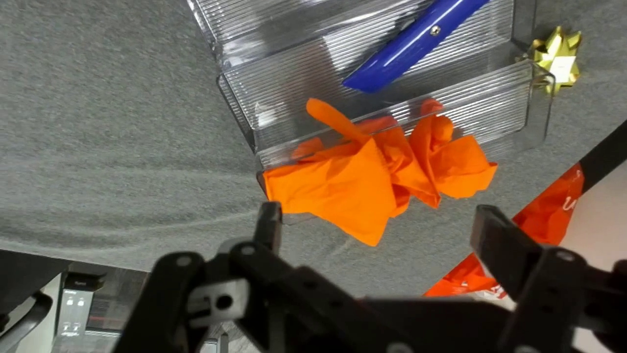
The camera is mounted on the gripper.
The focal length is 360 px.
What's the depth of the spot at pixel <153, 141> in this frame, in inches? 15.1
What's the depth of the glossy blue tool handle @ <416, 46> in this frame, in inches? 11.6
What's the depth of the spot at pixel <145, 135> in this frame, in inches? 14.9
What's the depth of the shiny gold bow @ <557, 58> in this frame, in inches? 13.3
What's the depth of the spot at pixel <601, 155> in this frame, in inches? 50.9
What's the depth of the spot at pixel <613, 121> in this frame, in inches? 17.0
